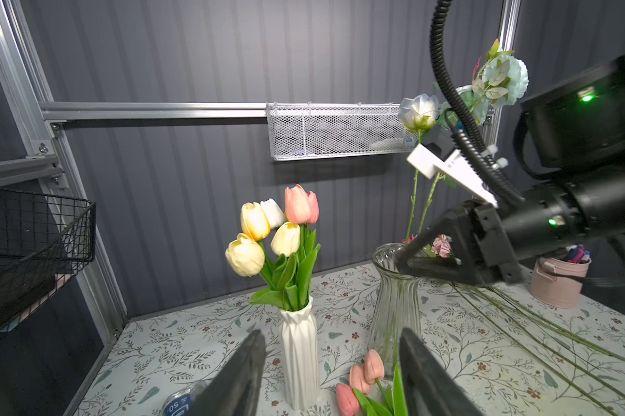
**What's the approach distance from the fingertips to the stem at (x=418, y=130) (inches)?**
16.1 inches.

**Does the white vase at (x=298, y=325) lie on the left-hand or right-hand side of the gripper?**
Left.

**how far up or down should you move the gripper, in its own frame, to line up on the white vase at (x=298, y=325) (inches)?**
Down 8.2 inches.

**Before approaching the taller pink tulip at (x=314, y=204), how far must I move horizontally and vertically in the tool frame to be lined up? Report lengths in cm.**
Left 2.0 centimeters, then down 4.9 centimeters.

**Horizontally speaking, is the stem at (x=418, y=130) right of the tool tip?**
Yes.

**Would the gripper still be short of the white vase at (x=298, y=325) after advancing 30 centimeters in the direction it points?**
No.

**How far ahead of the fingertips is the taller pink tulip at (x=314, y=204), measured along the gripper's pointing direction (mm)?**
219 millimeters.

